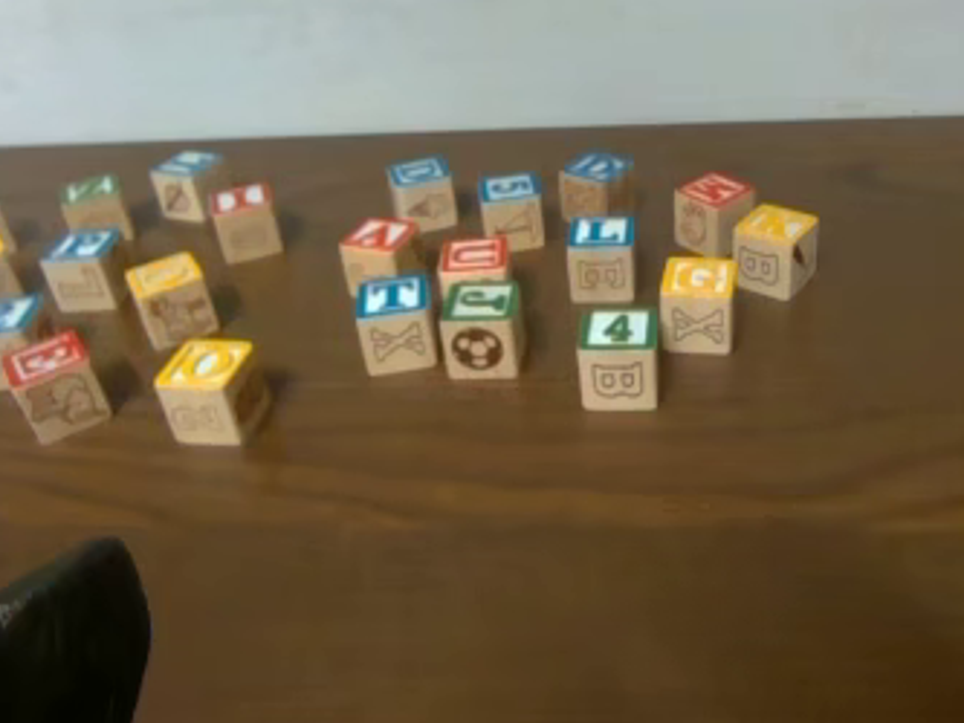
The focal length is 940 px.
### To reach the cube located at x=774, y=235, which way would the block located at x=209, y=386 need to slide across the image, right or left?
right

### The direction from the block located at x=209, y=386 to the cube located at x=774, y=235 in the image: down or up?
up

